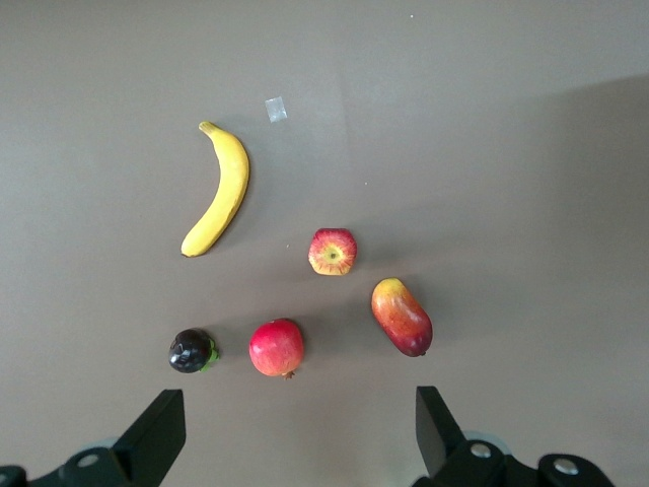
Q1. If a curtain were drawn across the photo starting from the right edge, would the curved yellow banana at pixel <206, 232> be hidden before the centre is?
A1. no

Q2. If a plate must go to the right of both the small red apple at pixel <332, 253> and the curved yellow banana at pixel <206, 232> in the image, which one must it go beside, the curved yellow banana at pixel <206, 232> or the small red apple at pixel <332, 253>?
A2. the small red apple

